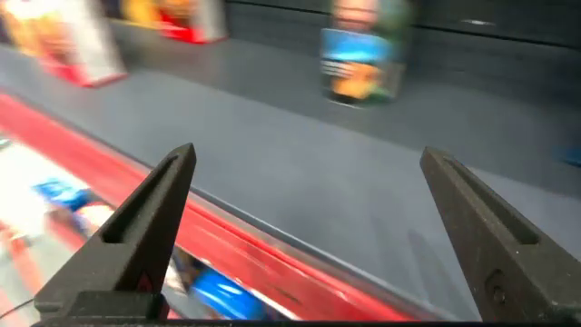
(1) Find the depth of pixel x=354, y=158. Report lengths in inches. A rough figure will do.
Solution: 11 in.
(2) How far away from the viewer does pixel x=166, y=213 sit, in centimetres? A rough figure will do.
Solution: 9 cm.
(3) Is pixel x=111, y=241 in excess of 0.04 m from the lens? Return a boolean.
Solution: True
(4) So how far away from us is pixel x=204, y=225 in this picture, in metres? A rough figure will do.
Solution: 0.24 m.
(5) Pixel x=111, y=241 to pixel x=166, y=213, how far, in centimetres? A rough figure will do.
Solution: 2 cm.
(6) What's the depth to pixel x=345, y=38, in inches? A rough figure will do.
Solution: 12 in.
